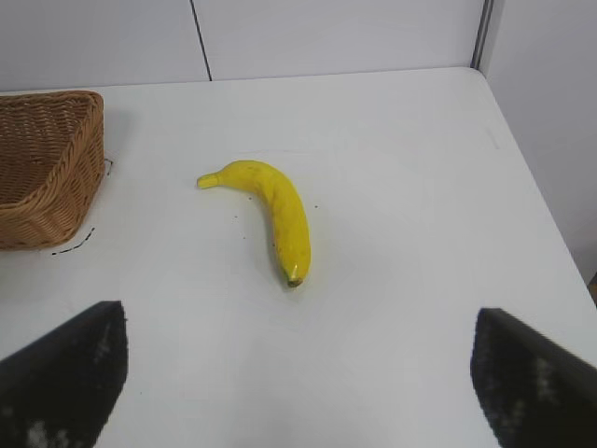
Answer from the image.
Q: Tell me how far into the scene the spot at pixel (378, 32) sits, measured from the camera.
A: 26.2 inches
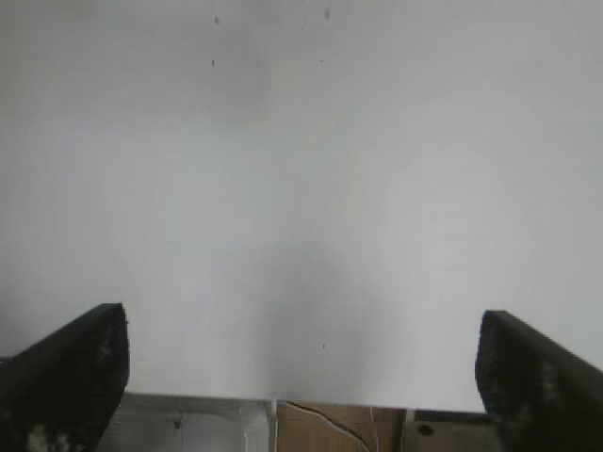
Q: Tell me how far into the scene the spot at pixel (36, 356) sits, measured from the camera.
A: 3.6 inches
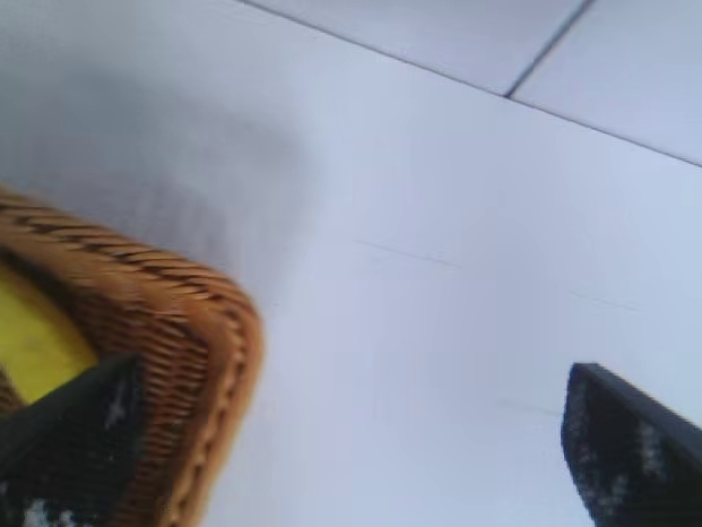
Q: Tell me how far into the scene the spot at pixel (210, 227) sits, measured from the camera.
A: 13.3 inches
